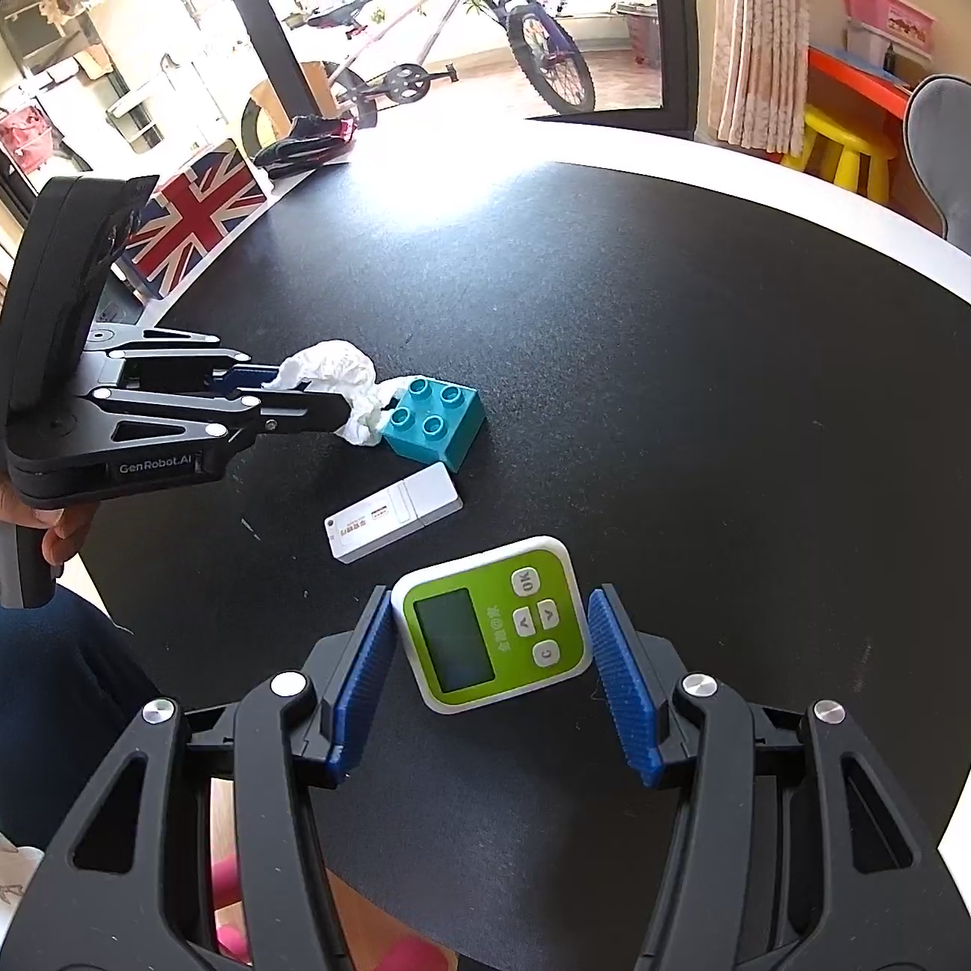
Operator: A robot must reject the incorrect claim about distance to the camera. Which does it reject: the white test cassette is nearer or the green timer is nearer?
(A) the green timer is nearer
(B) the white test cassette is nearer
Robot: B
Operator: If the arm drove the camera straight at either of the white test cassette or the green timer at the same speed, which would leave more time to stop before impact?
(A) the white test cassette
(B) the green timer
Robot: A
